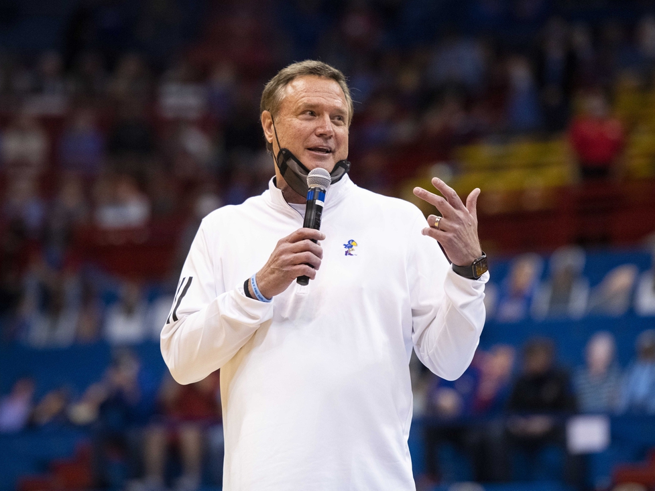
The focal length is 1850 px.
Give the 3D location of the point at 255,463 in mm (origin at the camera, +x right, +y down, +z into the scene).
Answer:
(-200, 603, 5113)

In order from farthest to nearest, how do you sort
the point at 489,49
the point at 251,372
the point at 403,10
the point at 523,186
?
1. the point at 403,10
2. the point at 489,49
3. the point at 523,186
4. the point at 251,372

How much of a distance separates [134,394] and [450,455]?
546 centimetres

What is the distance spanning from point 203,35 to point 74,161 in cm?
1087

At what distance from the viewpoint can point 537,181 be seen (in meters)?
24.2

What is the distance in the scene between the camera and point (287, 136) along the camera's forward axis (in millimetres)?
5757

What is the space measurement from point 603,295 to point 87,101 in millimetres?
15408

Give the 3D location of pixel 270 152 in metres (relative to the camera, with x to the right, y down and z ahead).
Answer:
(-0.19, -0.31, 6.19)

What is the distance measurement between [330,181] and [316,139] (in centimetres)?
17

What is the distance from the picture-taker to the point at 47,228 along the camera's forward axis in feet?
82.8

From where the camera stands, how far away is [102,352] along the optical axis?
21524 mm

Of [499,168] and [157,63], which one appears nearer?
[499,168]

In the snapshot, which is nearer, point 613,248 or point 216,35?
point 613,248

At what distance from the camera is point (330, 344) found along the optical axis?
5227mm

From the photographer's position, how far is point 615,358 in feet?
54.3

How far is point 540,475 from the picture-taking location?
11847 mm

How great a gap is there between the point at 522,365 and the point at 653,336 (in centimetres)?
122

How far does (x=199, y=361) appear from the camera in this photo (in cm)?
531

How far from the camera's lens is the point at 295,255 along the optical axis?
16.1 feet

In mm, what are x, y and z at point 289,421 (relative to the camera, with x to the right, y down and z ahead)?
(-103, 482, 5082)

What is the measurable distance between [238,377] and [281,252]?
0.56 meters

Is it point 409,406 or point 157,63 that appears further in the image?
point 157,63

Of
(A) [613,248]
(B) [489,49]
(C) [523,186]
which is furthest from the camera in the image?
(B) [489,49]
